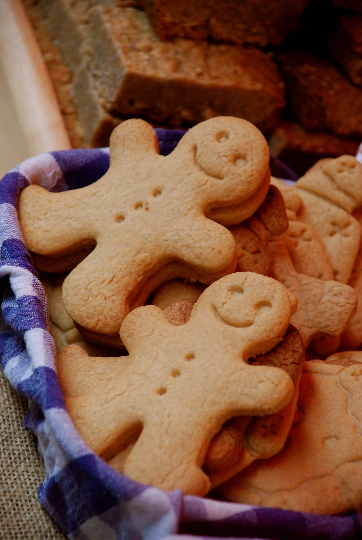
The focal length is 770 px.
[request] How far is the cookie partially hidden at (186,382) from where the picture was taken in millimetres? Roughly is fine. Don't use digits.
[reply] two hundred seventy millimetres
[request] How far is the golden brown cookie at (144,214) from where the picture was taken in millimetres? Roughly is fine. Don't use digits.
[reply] three hundred nine millimetres
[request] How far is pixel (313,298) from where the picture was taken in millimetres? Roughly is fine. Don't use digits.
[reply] three hundred thirty-three millimetres
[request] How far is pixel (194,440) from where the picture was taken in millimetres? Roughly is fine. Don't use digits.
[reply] two hundred sixty-two millimetres
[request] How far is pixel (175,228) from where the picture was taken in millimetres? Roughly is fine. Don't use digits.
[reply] three hundred five millimetres
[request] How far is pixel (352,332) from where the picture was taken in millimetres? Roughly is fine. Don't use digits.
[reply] three hundred fifty-two millimetres
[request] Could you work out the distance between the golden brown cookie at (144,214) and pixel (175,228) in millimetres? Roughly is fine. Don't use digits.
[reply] fourteen millimetres
